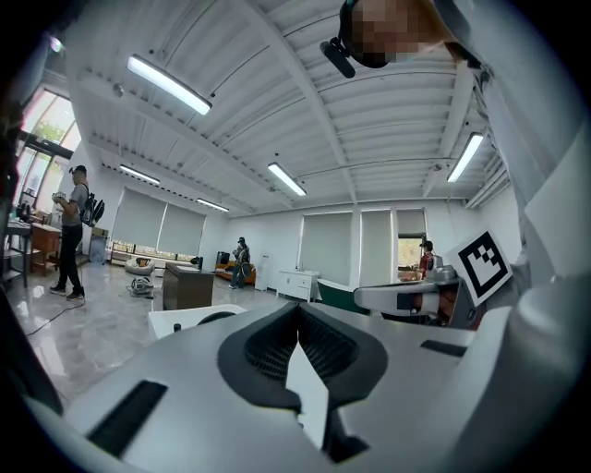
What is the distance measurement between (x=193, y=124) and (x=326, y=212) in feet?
12.213

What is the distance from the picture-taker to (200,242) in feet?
16.168

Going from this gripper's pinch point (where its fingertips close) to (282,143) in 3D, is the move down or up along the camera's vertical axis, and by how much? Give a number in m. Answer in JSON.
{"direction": "up", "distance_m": 1.599}

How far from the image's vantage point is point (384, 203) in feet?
10.858

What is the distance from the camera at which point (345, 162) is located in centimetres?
222.5

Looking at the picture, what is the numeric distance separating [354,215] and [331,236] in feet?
2.803

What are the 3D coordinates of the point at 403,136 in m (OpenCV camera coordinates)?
(1.604, -1.486, 1.520)

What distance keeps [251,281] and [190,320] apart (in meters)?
4.190

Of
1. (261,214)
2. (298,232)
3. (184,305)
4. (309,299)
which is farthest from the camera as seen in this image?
(261,214)

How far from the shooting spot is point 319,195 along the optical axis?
150.32 inches

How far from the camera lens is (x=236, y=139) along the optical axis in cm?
199.0

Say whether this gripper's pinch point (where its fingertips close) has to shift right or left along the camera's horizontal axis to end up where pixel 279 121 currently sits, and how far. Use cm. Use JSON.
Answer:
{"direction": "left", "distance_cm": 25.2}

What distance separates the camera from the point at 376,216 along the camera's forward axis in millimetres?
3406

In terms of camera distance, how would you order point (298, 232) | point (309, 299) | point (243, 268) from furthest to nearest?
point (298, 232)
point (243, 268)
point (309, 299)

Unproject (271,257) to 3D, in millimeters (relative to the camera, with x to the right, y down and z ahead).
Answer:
(-815, 749, 4563)

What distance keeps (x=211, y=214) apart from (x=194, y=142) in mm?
3735

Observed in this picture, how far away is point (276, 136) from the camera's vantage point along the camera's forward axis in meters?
1.941

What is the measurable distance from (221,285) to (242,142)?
3786 mm

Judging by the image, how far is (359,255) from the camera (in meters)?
3.405

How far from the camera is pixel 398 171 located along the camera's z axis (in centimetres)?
230.0

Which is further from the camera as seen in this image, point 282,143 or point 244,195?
point 244,195

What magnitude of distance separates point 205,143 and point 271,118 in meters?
1.262

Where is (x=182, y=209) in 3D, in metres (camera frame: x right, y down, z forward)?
(-4.318, -0.974, 4.369)

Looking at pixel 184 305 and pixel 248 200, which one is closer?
pixel 184 305

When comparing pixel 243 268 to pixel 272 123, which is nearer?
pixel 272 123

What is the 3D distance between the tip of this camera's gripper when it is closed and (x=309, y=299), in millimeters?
3582

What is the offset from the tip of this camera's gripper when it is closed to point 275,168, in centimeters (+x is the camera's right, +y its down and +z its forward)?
(-36.6, -120.2, 214.9)
